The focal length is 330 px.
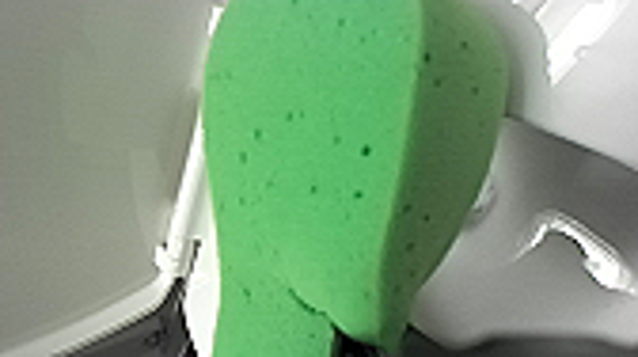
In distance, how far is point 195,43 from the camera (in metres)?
0.21

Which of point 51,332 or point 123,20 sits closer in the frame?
point 123,20

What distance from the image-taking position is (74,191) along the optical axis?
8.34 inches

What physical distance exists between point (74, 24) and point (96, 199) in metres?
0.11

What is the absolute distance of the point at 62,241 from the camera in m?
0.22

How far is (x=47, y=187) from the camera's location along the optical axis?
0.20m

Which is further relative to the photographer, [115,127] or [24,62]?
[115,127]

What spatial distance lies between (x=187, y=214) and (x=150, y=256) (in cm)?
5.6

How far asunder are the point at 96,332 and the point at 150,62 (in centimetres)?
21.0

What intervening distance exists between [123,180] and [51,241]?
0.197 feet

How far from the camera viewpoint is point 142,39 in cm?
19.3

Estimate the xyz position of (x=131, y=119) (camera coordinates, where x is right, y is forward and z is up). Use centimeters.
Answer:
(-11.4, 21.1, 4.0)

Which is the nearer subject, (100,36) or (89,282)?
(100,36)

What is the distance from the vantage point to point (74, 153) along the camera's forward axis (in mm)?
202

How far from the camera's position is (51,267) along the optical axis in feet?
0.74

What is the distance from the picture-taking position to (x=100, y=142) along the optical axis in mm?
207

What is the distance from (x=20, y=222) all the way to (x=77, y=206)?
30mm

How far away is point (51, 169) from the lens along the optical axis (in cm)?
19.8

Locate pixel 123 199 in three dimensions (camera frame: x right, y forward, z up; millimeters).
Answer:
(-131, 233, -13)

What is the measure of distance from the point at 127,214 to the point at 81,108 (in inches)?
3.23

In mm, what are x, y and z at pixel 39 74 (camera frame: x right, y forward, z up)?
(-143, 174, 57)
